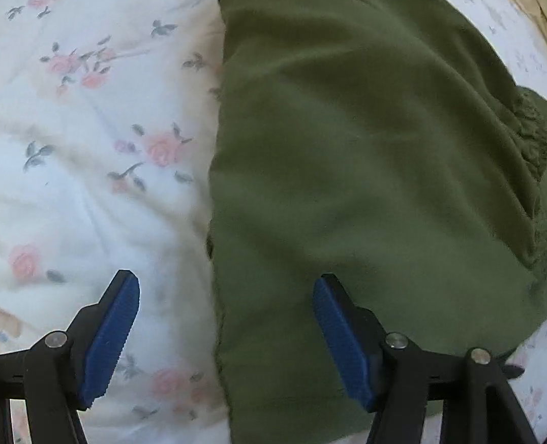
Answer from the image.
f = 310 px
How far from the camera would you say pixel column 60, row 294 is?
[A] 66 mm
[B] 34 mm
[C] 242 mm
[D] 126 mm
D
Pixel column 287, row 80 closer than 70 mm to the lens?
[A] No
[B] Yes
A
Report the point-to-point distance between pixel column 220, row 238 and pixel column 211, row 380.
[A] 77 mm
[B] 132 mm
A
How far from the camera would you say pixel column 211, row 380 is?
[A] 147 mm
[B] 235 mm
A
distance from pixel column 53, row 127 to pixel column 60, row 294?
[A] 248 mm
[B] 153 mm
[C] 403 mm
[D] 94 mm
D
